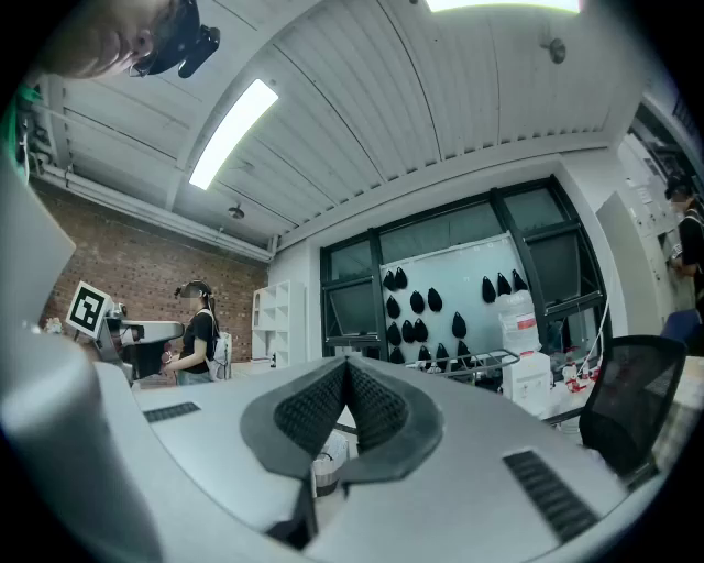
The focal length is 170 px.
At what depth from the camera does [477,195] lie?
64.91 inches

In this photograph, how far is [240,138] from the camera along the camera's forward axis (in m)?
0.884

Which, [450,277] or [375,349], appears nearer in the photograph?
[450,277]

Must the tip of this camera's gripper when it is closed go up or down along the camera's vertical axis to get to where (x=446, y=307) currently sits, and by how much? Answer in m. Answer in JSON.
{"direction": "down", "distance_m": 0.304}

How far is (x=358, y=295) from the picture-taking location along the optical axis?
7.804ft

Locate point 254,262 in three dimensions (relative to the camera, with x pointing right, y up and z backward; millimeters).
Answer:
(-1729, 234, -2835)

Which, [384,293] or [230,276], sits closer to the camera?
[384,293]

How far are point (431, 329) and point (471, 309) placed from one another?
1.567 feet

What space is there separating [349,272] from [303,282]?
726 millimetres

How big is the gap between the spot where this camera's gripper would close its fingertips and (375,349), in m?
2.184

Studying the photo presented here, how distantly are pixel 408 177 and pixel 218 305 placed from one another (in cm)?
316.9

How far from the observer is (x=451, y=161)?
4.956 feet

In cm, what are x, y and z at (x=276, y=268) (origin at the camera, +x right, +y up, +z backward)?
(-132.8, 11.3, -294.3)

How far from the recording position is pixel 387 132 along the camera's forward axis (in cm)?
128.2

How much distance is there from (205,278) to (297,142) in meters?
2.229

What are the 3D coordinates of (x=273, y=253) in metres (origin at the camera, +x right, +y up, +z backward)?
(-1.313, 0.377, -2.760)

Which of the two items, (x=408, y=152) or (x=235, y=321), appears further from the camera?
(x=235, y=321)

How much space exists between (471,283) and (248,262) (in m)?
3.350

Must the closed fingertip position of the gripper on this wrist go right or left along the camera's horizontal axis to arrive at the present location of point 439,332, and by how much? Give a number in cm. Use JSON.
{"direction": "right", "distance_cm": 100.3}

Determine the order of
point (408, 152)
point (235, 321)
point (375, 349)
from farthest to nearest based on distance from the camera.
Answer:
point (235, 321), point (375, 349), point (408, 152)

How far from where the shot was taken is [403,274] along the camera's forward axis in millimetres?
1988

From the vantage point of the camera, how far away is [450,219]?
6.276 feet

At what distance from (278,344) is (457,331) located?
2.119 m

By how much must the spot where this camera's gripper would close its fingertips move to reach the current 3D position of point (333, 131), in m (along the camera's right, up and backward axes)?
(-0.126, 1.389, -1.154)

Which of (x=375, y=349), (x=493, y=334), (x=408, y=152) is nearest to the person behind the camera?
(x=493, y=334)

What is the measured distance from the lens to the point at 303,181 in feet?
5.963

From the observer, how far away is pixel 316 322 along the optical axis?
230.3 cm
